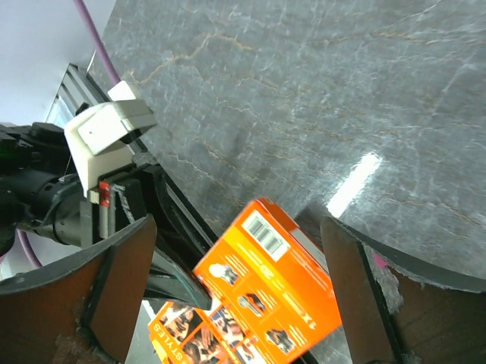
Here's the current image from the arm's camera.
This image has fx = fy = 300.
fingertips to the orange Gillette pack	3.9 inches
